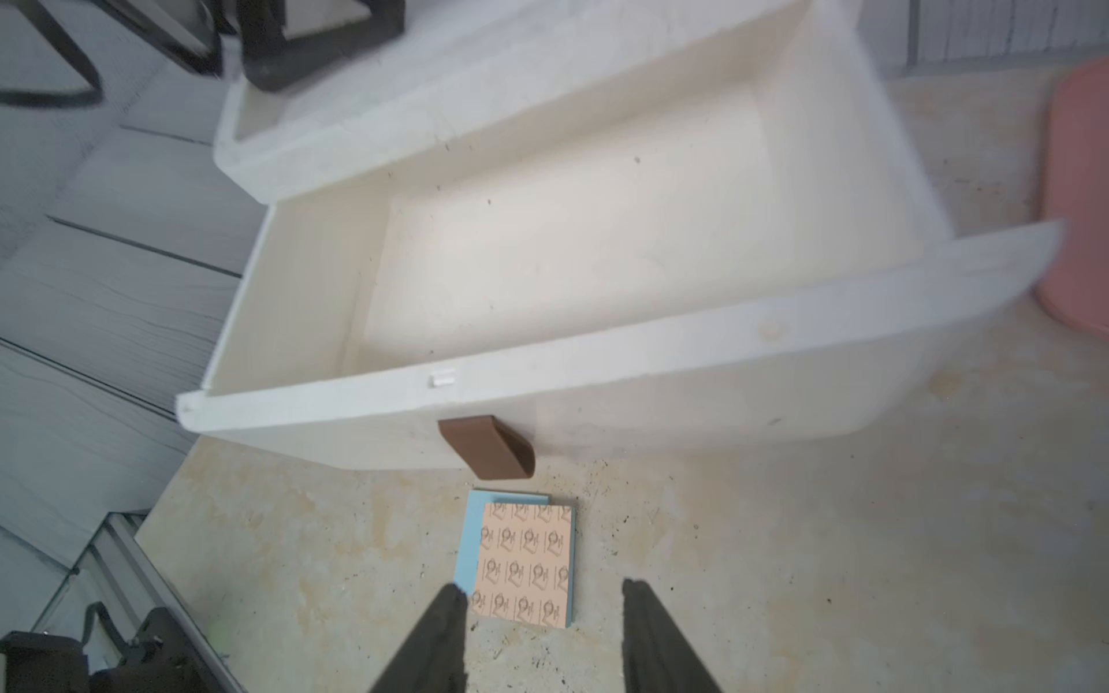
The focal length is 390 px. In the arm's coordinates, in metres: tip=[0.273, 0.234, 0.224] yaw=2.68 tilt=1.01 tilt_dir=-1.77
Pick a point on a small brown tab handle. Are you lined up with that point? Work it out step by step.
Small brown tab handle: pixel (498, 453)
Spot straight below the gripper: (664, 588)
Offset right in the picture ≈ -0.026 m
Offset up in the picture ≈ 0.039 m
Picture right, in the arm's axes = (cos(yaw), sin(yaw)) = (cos(2.68), sin(2.68)) = (-0.895, 0.445)
Picture up, in the arm's axes = (-sin(yaw), cos(yaw)) = (-0.445, -0.895)
Move = offset right * picture right + offset up * picture up = -0.026 * (-0.895, 0.445) + 0.039 * (-0.445, -0.895) = (0.006, -0.046) m
Goal = tip + move = (0.273, 0.234) + (0.006, -0.046) = (0.279, 0.188) m
Length of the move = sqrt(0.006^2 + (-0.046)^2) = 0.046 m
Lined up (within 0.02 m)? 0.046 >= 0.02, so no
